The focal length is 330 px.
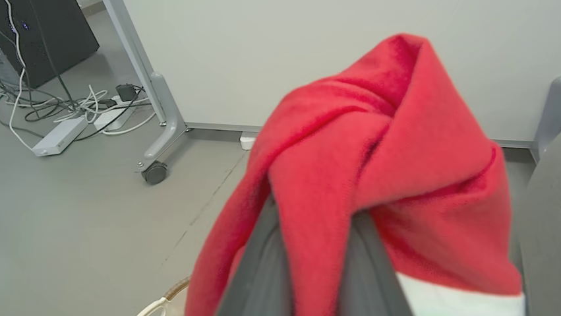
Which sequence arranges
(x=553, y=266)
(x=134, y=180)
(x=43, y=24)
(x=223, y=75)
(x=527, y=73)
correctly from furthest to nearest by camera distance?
(x=43, y=24) > (x=134, y=180) > (x=223, y=75) > (x=527, y=73) > (x=553, y=266)

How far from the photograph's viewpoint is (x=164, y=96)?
937 millimetres

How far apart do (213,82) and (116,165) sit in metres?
0.428

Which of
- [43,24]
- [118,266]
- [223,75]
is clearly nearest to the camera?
[118,266]

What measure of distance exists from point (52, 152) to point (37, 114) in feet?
1.407

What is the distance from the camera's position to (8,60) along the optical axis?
1.574 meters

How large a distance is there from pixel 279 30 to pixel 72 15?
172.7 cm

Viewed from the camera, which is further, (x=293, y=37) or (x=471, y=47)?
(x=293, y=37)

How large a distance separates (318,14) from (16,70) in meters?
1.659

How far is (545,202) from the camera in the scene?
1.196 ft

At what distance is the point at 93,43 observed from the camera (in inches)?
78.41

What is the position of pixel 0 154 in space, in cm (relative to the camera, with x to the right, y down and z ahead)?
(-101.5, -1.6, 124.9)

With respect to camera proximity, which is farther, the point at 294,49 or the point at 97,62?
the point at 97,62

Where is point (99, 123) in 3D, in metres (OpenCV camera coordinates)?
(-0.653, -0.129, 1.229)

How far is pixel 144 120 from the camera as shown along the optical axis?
1220 millimetres

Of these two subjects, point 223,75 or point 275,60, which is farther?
point 223,75

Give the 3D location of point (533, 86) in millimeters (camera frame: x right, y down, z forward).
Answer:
(498, -141, 568)

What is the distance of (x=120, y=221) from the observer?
841 millimetres

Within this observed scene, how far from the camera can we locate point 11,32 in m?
1.565

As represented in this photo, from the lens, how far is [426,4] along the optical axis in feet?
1.792

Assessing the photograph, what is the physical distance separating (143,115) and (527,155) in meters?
1.246

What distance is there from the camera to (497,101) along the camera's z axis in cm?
61.3

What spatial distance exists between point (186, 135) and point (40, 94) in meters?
1.016
